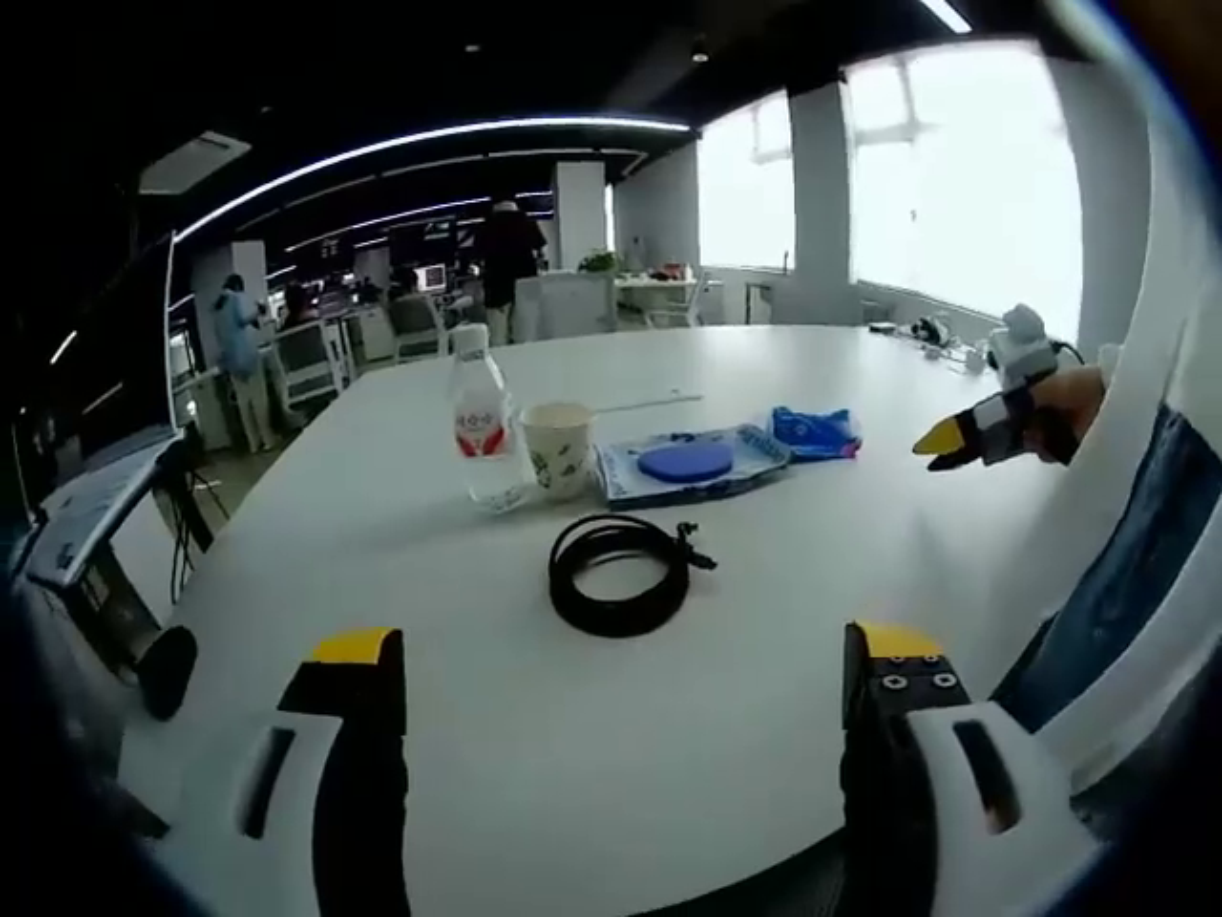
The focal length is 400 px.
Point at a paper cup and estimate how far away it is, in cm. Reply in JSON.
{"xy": [558, 451], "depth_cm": 36.7}
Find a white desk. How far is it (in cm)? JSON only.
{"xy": [802, 574], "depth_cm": 28.8}
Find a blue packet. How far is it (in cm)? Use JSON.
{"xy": [816, 432], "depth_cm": 47.9}
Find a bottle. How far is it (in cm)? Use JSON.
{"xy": [480, 417], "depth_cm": 33.3}
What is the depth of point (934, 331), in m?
1.254
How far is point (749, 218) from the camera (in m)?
3.392
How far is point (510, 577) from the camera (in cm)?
30.1
